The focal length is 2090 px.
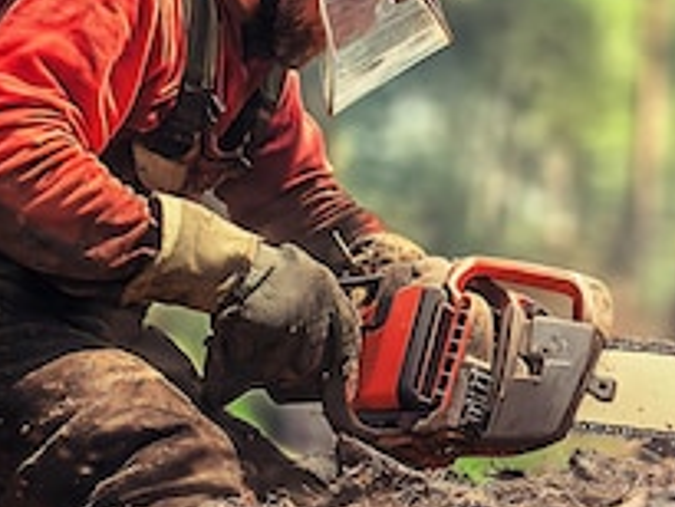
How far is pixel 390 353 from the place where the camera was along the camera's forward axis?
323cm

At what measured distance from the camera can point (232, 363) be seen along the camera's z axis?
3.27 m

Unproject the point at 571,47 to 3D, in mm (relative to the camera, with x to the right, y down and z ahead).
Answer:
(2828, -2502, 25195)

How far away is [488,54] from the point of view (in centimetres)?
2447

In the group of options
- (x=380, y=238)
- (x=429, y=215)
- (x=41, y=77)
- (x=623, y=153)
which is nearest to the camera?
(x=41, y=77)

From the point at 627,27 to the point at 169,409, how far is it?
98.2 feet

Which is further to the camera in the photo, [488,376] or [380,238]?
[380,238]

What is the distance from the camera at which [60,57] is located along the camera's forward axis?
10.1 feet

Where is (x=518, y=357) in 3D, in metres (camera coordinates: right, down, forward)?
(0.28, 0.16, 3.28)

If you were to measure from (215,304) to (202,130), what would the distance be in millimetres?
430

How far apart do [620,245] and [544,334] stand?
2735 cm

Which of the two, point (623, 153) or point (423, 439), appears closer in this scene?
point (423, 439)

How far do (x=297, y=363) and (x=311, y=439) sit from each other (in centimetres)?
886

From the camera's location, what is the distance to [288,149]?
390 centimetres

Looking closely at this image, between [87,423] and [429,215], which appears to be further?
[429,215]

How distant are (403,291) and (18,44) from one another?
27.3 inches

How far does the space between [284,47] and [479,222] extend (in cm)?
2343

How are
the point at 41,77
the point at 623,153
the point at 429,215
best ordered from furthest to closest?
the point at 623,153
the point at 429,215
the point at 41,77

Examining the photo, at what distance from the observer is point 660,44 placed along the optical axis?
24.5 meters

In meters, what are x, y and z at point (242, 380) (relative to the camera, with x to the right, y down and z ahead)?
(-0.15, 0.20, 3.31)

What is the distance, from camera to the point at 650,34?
23960 mm

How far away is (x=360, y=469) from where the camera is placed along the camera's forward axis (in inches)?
128

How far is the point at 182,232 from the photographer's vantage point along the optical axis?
312 cm
